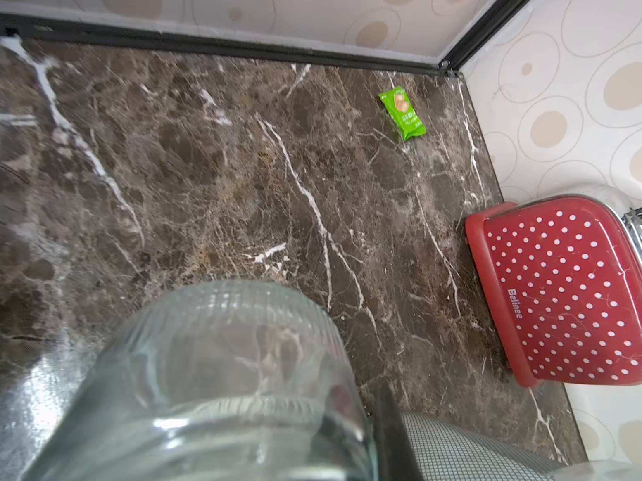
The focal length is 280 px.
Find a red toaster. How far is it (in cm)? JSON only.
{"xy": [571, 277], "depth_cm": 36.3}
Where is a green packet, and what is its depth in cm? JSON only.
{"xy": [394, 98], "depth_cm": 43.9}
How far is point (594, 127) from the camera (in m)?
0.448
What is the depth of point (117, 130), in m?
0.265
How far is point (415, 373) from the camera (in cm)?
37.6
